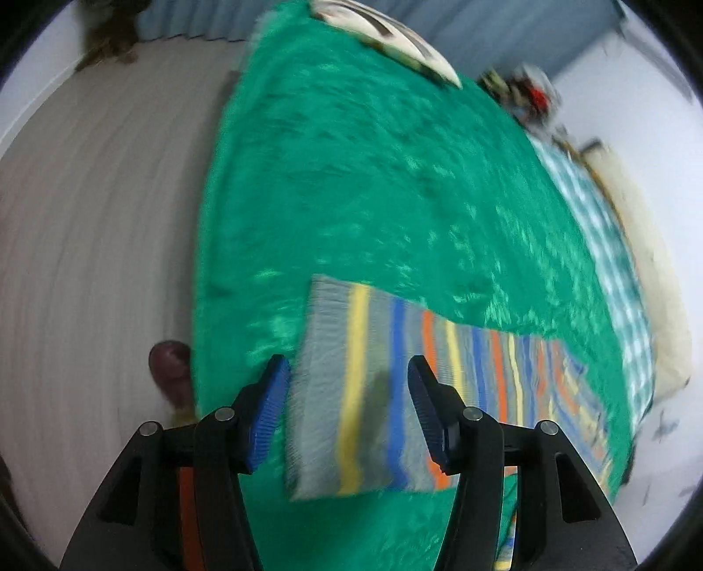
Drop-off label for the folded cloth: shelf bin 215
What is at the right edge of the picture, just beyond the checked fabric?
It is a cream-coloured, cushion-like object.
How far into the scene is pixel (367, 194), counting from the camera? Use centimeters. Leave out the unit.
17.9
Find the distance between pixel (340, 259) and pixel (244, 95). Use centimeters. Leave out the unit.
20.5
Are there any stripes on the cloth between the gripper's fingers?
Yes, there are.
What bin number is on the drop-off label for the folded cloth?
Bin 215.
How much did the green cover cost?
The photo can't show that.
Hey, which is nearer the camera, pixel (355, 116) or the bedspread at (351, 175)?
bedspread at (351, 175)
